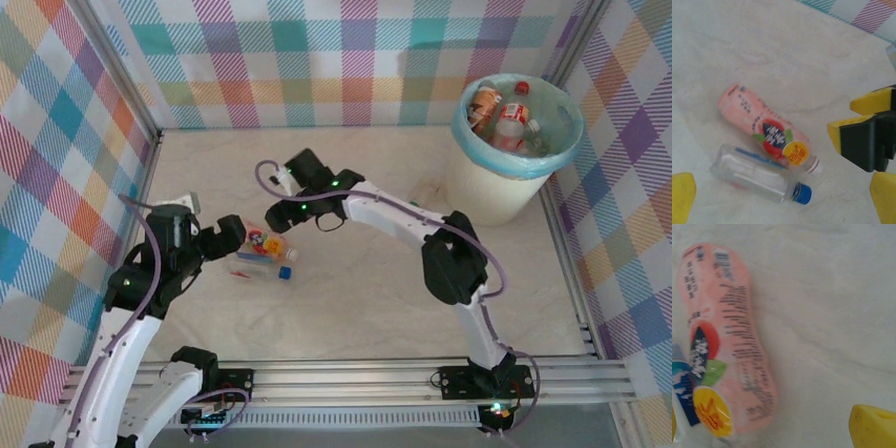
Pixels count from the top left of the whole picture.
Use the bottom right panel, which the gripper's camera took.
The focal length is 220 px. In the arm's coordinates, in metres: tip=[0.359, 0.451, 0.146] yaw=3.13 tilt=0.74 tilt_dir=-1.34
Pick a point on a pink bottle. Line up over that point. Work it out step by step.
Pink bottle: pixel (729, 345)
Spot straight below the gripper: (790, 402)
Gap right in the picture ≈ -0.042 m
Gap up in the picture ≈ 0.047 m
Picture right, in the arm's axes = (cos(yaw), sin(yaw)) = (cos(3.13), sin(3.13)) = (-1.000, 0.012)
Picture up, in the arm's axes = (-sin(yaw), cos(yaw)) = (-0.012, -1.000)
Move = gap right × picture right + gap up × picture up = -0.042 × (-1.000, 0.012) + 0.047 × (-0.012, -1.000) = (0.041, -0.048) m
Target = tip + move = (0.359, 0.451) + (0.041, -0.048) = (0.400, 0.403) m
Distance to move = √(0.041² + (-0.048)²) = 0.063 m
Lined up to begin with (within 0.02 m)? 0.063 ≥ 0.02, so no
